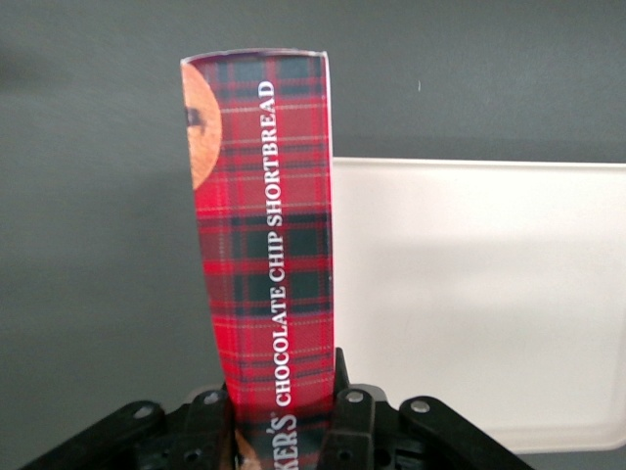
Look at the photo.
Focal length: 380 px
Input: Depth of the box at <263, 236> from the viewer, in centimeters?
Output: It's about 9.8 cm away.
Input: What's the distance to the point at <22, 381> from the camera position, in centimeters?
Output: Roughly 32.6 cm from the viewpoint.
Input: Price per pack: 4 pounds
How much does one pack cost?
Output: One pack costs 4 pounds.
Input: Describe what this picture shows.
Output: A black gripper holds a red tartan box of chocolate chip shortbread over a dark grey surface, with a white rectangular tray-like object to the right.
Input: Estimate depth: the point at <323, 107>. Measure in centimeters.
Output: I'd estimate 9.3 cm.
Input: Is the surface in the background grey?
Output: Yes, dark grey
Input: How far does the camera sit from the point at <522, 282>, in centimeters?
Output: The depth is 34.6 cm.
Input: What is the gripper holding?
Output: A red tartan shortbread box
